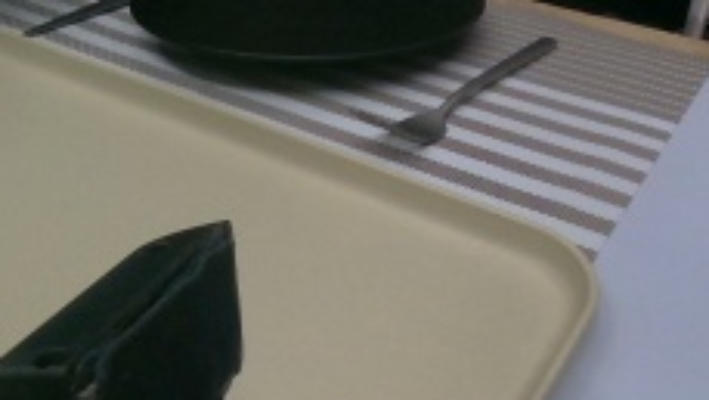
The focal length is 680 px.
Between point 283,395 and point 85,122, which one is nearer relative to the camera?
point 283,395

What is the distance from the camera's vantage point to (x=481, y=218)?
247 mm

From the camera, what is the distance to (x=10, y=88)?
1.184 feet

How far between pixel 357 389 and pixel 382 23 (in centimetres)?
27.4

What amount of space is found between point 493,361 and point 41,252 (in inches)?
6.38

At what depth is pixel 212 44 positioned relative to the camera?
38.3cm

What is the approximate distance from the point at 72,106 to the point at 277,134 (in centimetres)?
11.1

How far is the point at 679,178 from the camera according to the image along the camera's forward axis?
285mm

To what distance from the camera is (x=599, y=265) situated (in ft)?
0.783

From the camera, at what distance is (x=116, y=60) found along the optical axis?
0.394m

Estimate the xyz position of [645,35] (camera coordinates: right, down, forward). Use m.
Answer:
(0.219, -0.124, 0.484)

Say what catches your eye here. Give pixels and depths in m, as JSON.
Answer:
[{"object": "tray", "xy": [481, 258], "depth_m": 0.240}]

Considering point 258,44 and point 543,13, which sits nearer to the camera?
point 258,44

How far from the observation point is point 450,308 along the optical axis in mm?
221

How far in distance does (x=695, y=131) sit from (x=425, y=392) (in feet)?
0.712

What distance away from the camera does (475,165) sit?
29.7cm

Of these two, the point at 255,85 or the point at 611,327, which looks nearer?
the point at 611,327

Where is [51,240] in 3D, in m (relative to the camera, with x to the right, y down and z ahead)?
(-0.107, 0.015, 0.259)
